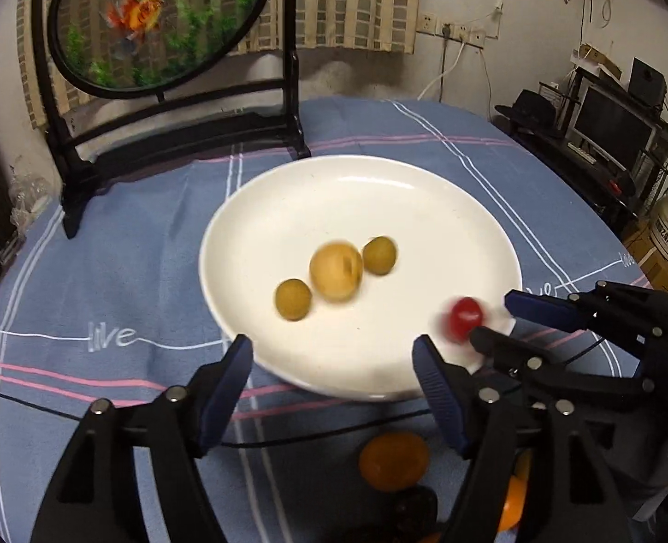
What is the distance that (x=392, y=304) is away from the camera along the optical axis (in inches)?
8.09

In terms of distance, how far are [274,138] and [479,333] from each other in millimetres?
382

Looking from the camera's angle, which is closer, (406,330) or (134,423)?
(134,423)

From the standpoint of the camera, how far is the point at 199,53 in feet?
0.76

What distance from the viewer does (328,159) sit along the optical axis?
28.5 centimetres

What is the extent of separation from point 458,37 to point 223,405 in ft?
4.21

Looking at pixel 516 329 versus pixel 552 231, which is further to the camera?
pixel 552 231

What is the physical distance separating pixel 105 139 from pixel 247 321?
1.12 meters

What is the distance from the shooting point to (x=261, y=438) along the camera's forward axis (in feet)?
0.47

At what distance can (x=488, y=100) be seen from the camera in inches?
38.05

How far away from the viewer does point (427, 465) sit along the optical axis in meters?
0.12

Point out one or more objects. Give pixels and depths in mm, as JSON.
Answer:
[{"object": "blue tablecloth", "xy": [101, 267], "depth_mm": 214}]

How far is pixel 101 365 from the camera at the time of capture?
0.15 meters

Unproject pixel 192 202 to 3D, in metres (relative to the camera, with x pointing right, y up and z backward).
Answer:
(-0.156, 0.075, -0.279)

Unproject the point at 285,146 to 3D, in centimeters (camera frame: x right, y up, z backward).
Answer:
(-6.9, 17.7, -37.2)

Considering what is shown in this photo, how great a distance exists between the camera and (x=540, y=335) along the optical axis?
184 millimetres

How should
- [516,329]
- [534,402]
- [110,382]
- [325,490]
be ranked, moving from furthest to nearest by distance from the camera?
[516,329], [110,382], [325,490], [534,402]

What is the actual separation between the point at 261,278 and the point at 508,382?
0.661ft
